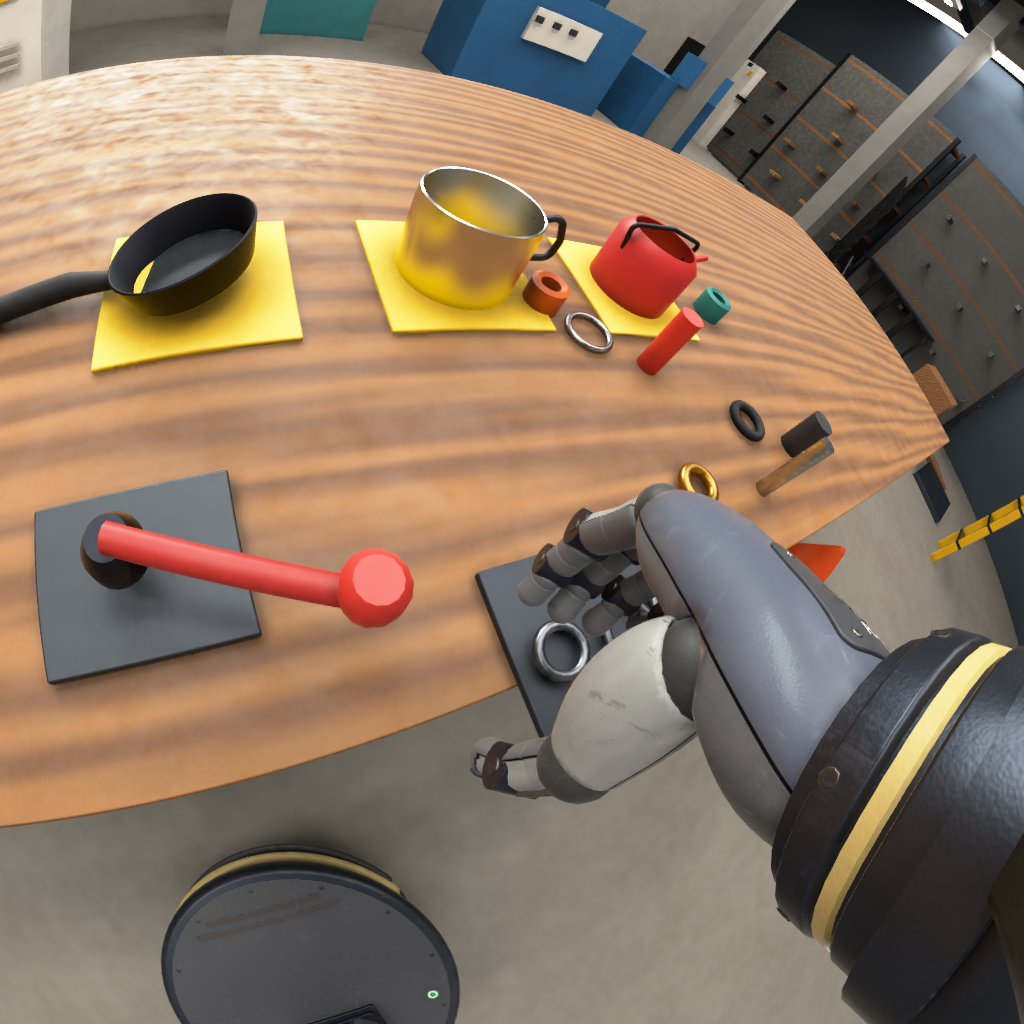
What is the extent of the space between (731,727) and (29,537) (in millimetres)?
336

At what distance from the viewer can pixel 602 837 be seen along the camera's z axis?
1057 millimetres

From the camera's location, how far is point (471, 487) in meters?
0.325

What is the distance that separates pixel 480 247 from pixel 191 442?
248 millimetres

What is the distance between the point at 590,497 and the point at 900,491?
394.4 cm

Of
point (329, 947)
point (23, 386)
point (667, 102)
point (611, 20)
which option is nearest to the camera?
point (23, 386)

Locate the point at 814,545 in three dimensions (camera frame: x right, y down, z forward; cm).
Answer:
(117.2, 13.0, 164.0)

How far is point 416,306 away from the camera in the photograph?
1.220 feet

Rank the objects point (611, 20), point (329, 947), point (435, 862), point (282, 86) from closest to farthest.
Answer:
point (282, 86) → point (329, 947) → point (435, 862) → point (611, 20)

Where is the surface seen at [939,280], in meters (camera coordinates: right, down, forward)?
(5.111, -2.768, 3.769)

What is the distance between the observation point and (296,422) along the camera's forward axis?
291mm

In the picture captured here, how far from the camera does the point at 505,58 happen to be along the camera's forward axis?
2.953 metres

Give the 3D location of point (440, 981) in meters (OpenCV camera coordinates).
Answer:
(-0.125, 0.823, 0.568)

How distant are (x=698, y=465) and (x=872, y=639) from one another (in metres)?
0.368

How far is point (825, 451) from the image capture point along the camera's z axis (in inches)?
15.54

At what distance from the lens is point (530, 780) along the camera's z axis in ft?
0.412

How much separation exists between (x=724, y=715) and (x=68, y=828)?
1262 millimetres

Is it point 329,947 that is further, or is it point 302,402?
point 329,947

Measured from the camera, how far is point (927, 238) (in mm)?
3707

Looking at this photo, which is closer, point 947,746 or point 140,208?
point 947,746

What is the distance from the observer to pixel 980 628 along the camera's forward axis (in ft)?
9.886

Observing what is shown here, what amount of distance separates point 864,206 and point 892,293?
136.6cm
